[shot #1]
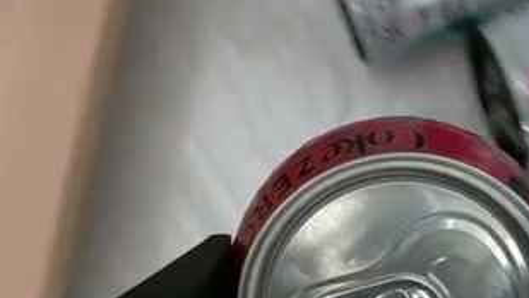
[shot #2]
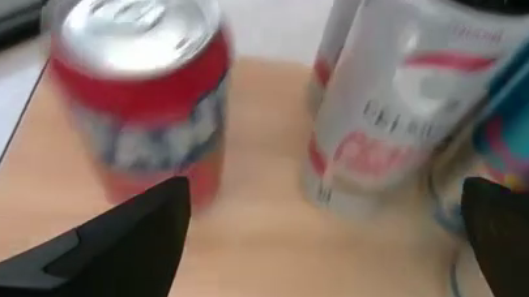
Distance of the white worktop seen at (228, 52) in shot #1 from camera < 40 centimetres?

yep

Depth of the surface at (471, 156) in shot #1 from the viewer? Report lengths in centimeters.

around 9.0 centimetres

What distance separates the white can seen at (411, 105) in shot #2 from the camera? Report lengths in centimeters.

around 15.6 centimetres

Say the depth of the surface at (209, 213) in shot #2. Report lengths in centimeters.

around 23.5 centimetres

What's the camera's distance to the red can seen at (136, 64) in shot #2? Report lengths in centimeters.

around 13.2 centimetres

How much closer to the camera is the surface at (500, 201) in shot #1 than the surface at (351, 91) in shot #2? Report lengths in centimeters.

8.9 centimetres

